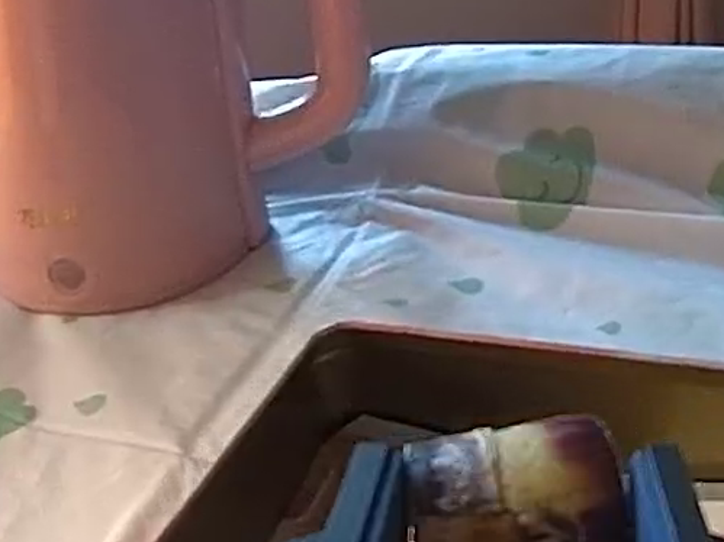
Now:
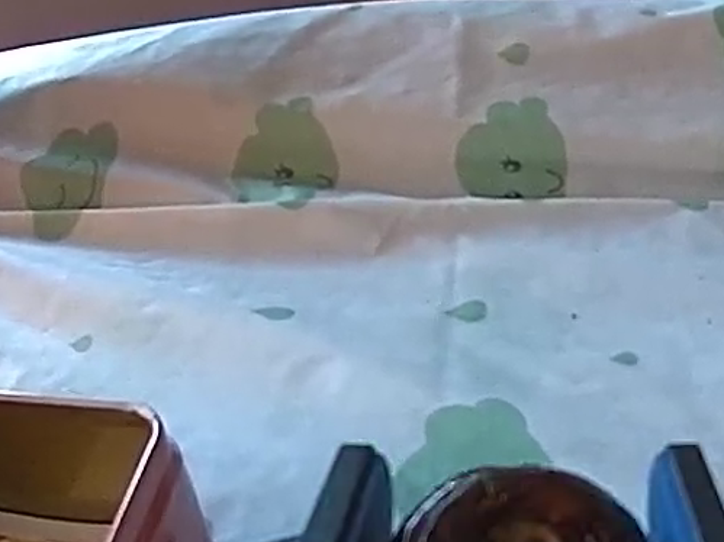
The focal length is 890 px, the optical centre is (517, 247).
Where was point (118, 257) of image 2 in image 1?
[618, 253]
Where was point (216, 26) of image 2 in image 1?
[670, 55]
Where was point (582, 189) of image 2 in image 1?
out of view
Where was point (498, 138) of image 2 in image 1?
out of view
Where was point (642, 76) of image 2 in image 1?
out of view
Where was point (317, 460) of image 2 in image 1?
out of view
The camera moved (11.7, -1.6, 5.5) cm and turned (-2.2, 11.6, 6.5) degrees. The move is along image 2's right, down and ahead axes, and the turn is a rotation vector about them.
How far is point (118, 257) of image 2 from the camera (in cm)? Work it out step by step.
Match in image 1: (618, 253)
Lens distortion: too large to triangulate
Estimated depth: about 31.2 cm
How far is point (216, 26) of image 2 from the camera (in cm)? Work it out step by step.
Match in image 1: (670, 55)
Lens distortion: too large to triangulate
Estimated depth: about 38.2 cm
